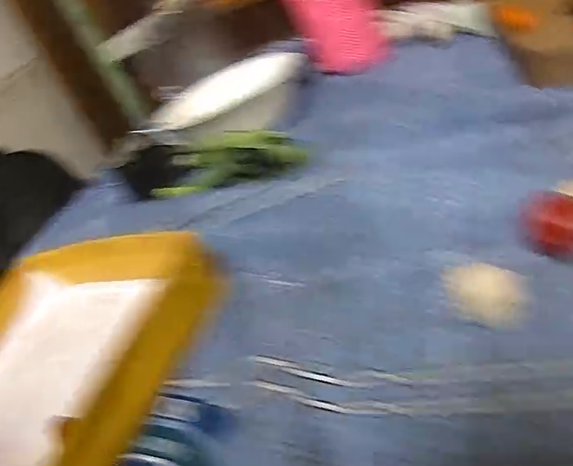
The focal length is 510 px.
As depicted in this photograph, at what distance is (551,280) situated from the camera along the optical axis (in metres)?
0.204

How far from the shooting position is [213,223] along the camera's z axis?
0.363 meters

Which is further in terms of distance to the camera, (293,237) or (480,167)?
(293,237)

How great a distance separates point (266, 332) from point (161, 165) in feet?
0.858

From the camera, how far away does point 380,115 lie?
40.8 cm

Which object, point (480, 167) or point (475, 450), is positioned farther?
point (480, 167)

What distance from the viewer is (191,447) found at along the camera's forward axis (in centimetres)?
21.6

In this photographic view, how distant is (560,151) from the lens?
272 mm

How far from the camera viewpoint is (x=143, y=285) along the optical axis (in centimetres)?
34.8

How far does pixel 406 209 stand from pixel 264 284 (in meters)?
0.091

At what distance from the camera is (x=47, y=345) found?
35.6cm

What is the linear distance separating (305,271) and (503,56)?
310 millimetres

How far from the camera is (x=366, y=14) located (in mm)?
505

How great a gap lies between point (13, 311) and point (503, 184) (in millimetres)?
398

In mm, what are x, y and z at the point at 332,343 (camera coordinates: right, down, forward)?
(22, 51, 230)

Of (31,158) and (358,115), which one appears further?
(31,158)

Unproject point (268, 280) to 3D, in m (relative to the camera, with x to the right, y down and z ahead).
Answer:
(-0.011, 0.027, 0.290)

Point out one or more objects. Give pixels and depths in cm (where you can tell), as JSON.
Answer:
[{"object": "tray", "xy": [137, 264], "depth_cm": 34.0}, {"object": "pink cup", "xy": [337, 15], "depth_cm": 49.7}, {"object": "white bowl", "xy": [227, 97]}]
